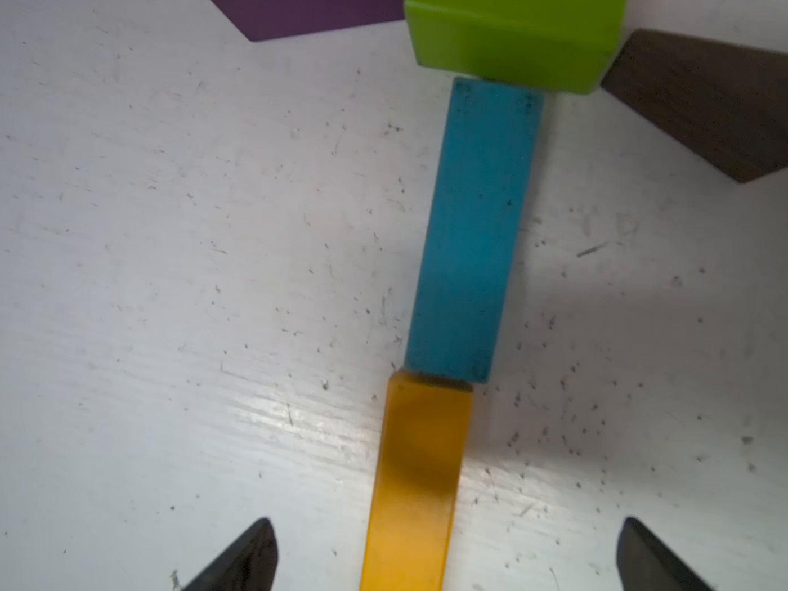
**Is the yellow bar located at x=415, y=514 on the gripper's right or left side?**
Left.

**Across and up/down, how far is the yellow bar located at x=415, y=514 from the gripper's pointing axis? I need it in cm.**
1.3 cm left, then 2.7 cm down.

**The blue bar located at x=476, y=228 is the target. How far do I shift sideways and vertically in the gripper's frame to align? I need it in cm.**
0.8 cm right, then 5.8 cm up.

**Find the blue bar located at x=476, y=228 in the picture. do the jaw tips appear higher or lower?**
Lower.

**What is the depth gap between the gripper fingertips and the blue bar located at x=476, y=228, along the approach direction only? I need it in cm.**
6.0 cm.

